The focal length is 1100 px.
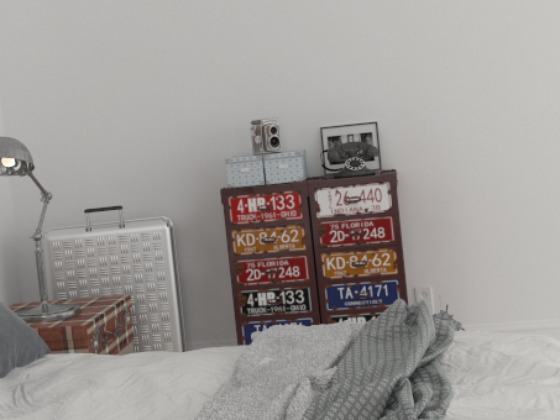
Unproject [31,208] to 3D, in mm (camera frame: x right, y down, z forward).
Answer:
(-1193, -8, 5189)

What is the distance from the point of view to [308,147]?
502 centimetres

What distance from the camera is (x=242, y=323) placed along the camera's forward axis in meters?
4.83

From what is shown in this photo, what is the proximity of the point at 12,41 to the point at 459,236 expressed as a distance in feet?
7.43

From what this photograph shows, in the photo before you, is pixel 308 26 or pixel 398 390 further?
pixel 308 26

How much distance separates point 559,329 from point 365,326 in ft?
6.52

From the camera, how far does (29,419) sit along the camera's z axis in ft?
8.78

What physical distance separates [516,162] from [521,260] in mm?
431

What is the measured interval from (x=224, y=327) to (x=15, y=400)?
2.30 metres

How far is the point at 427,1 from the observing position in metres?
4.90

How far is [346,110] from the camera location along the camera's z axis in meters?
4.99

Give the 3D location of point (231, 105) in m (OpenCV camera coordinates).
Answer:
(-0.22, -0.48, 5.04)

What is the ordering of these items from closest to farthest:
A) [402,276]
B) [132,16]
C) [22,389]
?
[22,389]
[402,276]
[132,16]

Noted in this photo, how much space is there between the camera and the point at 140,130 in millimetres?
5097

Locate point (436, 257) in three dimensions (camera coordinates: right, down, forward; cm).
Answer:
(69, 21, 500)

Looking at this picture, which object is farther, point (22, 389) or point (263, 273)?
point (263, 273)

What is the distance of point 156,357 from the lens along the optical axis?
3126 millimetres

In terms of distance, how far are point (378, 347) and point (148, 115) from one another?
2.39m

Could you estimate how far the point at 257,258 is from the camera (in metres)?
4.80

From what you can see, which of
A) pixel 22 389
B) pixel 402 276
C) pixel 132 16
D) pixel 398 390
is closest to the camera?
pixel 398 390

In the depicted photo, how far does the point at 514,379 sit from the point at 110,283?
8.12 ft

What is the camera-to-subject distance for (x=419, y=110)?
4.95m
